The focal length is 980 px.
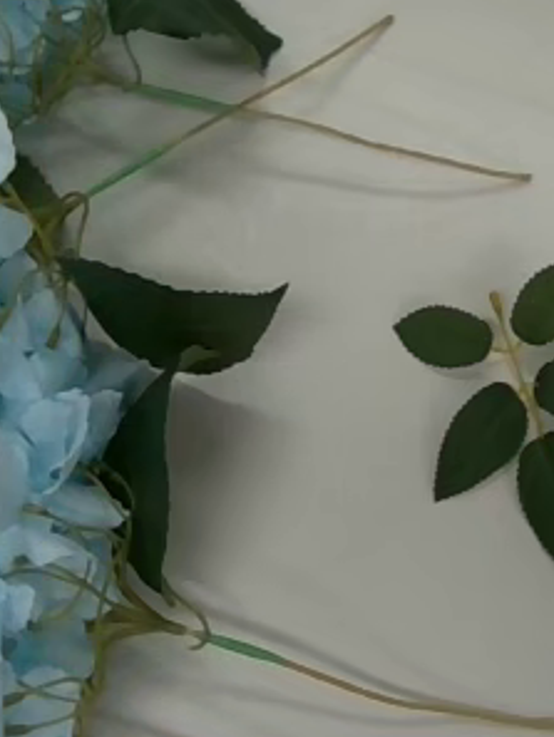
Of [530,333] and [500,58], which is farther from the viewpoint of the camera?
[500,58]

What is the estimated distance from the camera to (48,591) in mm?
355

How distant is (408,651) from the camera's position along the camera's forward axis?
412mm

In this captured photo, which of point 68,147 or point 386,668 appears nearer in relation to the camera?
point 386,668

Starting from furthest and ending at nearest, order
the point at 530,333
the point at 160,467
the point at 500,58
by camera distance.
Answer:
the point at 500,58, the point at 530,333, the point at 160,467

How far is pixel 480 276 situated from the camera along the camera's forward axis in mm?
464

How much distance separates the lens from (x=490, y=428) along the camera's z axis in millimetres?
436

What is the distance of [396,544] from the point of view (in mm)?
426

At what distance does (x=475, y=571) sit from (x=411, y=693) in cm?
5.7

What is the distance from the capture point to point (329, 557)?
42.4 centimetres

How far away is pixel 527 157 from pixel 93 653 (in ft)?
1.014

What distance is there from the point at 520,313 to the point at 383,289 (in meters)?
0.066

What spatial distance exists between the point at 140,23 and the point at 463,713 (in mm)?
331

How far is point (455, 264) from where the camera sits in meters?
0.466

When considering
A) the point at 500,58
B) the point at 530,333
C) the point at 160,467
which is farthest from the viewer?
the point at 500,58

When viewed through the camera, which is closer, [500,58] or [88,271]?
[88,271]

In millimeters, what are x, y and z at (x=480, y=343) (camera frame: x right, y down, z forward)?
(95, -12, 447)

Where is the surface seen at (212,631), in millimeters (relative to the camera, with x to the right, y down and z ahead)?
(-26, 108, 416)

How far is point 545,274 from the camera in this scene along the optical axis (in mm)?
436

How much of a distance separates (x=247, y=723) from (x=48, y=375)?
0.525ft

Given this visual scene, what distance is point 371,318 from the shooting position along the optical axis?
1.501ft

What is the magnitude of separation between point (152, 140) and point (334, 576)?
0.749 ft

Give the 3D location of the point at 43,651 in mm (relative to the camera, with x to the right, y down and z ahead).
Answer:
(-80, 98, 355)
